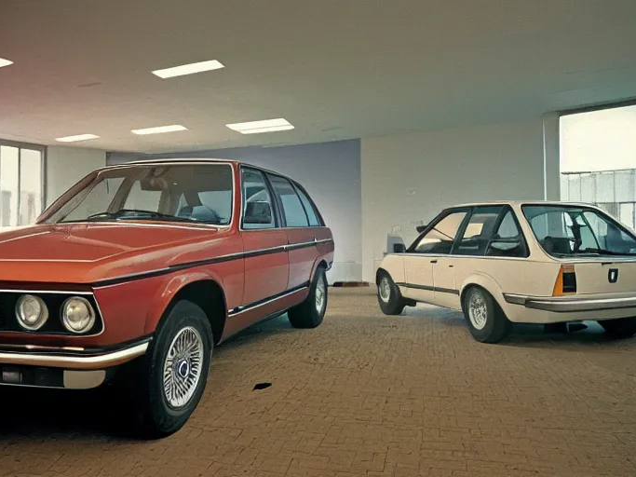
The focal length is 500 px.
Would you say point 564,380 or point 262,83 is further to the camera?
point 262,83

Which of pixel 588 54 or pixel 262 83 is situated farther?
pixel 262 83

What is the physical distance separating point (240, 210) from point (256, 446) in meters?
1.89

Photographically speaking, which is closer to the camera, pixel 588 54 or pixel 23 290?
pixel 23 290

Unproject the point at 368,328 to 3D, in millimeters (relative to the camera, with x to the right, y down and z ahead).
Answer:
(623, 1112, 6169)

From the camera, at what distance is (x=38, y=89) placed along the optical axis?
9.05 m

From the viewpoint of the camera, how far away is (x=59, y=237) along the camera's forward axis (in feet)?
9.77

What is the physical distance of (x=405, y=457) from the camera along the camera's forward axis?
2542 millimetres

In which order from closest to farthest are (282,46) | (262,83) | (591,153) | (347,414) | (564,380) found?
1. (347,414)
2. (564,380)
3. (282,46)
4. (262,83)
5. (591,153)

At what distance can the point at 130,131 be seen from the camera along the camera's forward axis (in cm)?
1281

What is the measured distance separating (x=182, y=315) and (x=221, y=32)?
4.69 meters

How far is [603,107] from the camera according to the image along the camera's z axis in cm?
1049

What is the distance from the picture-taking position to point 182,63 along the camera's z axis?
25.3 ft

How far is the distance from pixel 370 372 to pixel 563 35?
17.7ft

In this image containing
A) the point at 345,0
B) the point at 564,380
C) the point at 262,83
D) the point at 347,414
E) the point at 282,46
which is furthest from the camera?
the point at 262,83

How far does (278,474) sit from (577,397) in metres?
2.26

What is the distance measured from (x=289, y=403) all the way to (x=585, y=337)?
149 inches

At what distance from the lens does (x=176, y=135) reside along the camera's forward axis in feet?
44.0

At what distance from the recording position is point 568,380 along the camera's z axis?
385 centimetres

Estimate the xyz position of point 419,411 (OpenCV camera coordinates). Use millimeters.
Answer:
(655, 1114, 3209)

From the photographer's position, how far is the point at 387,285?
7.18 metres

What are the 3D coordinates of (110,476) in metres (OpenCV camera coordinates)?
(-0.99, 1.13, 2.38)

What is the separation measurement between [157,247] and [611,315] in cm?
420
